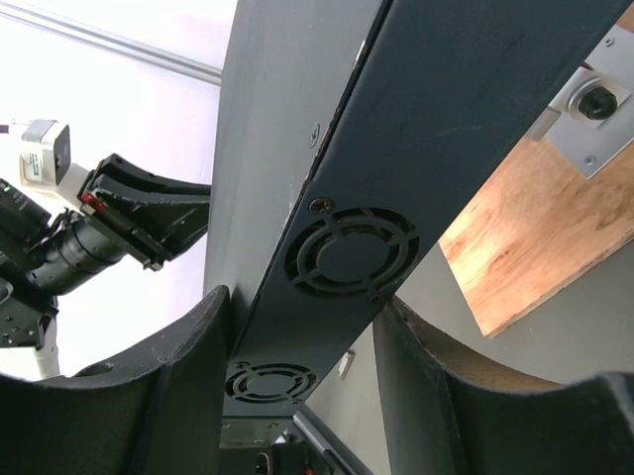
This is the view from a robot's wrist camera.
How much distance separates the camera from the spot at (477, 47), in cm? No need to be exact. 7 centimeters, roughly.
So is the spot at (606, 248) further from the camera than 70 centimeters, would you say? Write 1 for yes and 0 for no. 0
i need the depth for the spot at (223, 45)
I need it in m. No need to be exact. Depth: 0.83 meters.
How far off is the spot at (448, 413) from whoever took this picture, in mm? About 67 millimeters from the camera.
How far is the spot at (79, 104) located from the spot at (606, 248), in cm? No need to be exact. roughly 97 centimeters
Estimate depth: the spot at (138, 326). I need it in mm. Its depth is about 896 millimeters.
